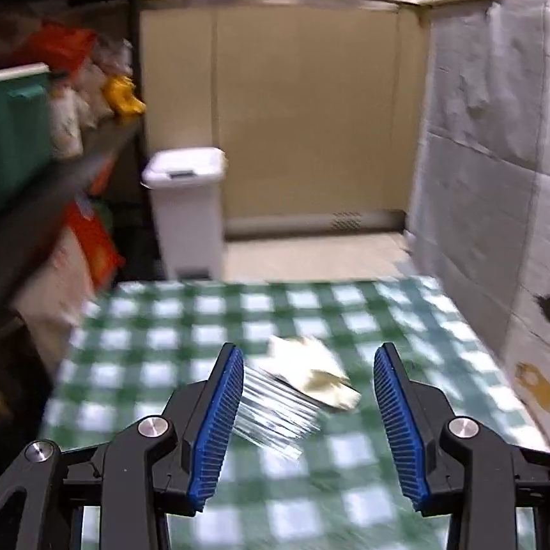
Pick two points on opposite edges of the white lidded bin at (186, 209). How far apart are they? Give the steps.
Physical size ≈ 17.4 cm
Opposite edges: (152, 212), (222, 213)
Apparent size = √((222 - 152)² + (213 - 212)²) = 70 px
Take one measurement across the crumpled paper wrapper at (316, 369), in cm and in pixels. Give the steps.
Physical size ≈ 10.9 cm
Opposite edges: (268, 341), (360, 396)
Apparent size = √((360 - 268)² + (396 - 341)²) = 107 px
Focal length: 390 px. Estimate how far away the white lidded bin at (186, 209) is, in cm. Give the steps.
Distance from the camera = focal length × physical size / apparent size = 390 × 17.4 / 70 = 96.9 cm
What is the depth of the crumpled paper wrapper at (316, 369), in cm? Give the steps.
Distance from the camera = focal length × physical size / apparent size = 390 × 10.9 / 107 = 39.7 cm
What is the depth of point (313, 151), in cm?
117.6
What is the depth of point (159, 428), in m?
0.071
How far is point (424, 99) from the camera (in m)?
1.140
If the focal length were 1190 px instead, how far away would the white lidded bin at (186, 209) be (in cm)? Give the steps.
Distance from the camera = focal length × physical size / apparent size = 1190 × 17.4 / 70 = 295.8 cm
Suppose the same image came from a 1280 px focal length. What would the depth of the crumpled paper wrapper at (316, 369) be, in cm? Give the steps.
Distance from the camera = focal length × physical size / apparent size = 1280 × 10.9 / 107 = 130.4 cm
